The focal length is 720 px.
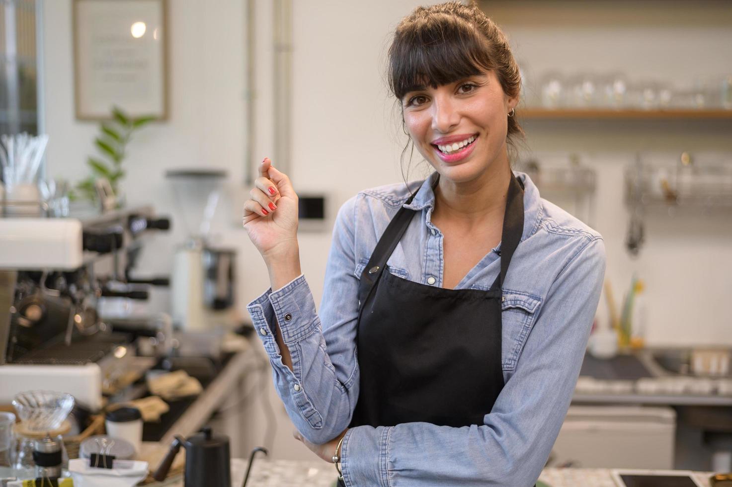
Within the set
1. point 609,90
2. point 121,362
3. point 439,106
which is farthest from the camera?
point 609,90

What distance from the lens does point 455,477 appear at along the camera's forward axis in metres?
1.20

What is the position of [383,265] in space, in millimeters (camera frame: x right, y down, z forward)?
(32, 41, 1337)

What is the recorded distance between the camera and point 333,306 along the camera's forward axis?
1343 millimetres

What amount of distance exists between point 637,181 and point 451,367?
2143 mm

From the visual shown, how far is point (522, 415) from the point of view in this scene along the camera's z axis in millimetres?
1188

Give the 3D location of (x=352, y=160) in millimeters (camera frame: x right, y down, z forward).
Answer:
(-62, -366, 3174)

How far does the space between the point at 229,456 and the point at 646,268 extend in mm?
2352

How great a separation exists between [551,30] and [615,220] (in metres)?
0.90

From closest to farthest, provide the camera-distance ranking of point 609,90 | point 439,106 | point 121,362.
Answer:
point 439,106, point 121,362, point 609,90

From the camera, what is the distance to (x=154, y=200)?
3.24m

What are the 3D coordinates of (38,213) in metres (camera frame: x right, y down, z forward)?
(-0.88, -0.08, 1.92)

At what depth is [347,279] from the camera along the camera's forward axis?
1.37 metres

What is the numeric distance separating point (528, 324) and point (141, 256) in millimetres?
2384

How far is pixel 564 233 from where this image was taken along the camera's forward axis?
50.1 inches

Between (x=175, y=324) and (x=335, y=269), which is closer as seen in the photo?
(x=335, y=269)

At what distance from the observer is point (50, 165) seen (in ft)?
10.6

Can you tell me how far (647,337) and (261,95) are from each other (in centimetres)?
206

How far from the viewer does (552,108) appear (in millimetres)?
2990

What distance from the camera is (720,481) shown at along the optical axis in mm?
1547

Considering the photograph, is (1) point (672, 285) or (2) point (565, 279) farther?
(1) point (672, 285)

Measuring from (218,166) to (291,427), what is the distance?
3.98ft

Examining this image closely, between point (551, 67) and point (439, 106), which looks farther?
point (551, 67)
